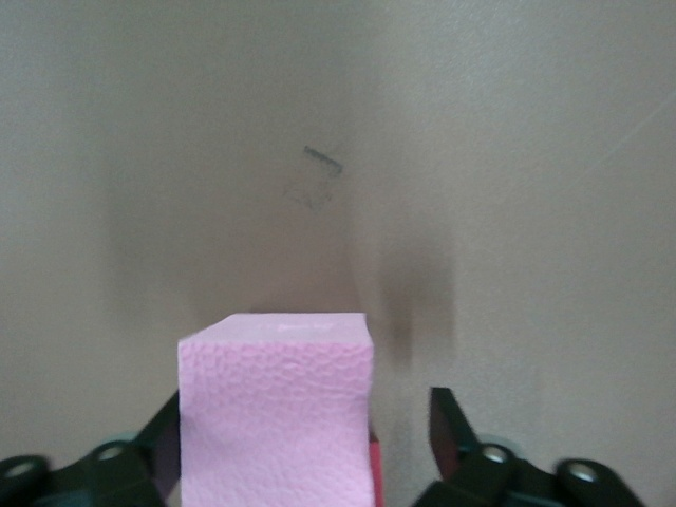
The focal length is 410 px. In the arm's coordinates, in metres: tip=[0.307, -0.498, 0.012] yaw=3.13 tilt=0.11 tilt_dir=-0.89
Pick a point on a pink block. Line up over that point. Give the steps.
Pink block: at (278, 408)
Going straight down, the gripper lands at: (315, 412)
Error right in the image ~ -0.006 m
Error up in the image ~ 0.016 m
Image right, in the arm's axes = (cos(yaw), sin(yaw)) = (cos(3.13), sin(3.13)) = (-1.000, 0.012)
Image up, in the arm's axes = (-sin(yaw), cos(yaw)) = (-0.012, -1.000)
Move = error right * image right + error up * image up = -0.006 * (-1.000, 0.012) + 0.016 * (-0.012, -1.000) = (0.006, -0.016) m
Goal = tip + move = (0.307, -0.498) + (0.006, -0.016) = (0.313, -0.514) m
Distance to move = sqrt(0.006**2 + (-0.016)**2) = 0.017 m
Lined up already (within 0.02 m)? 0.017 < 0.02, so yes
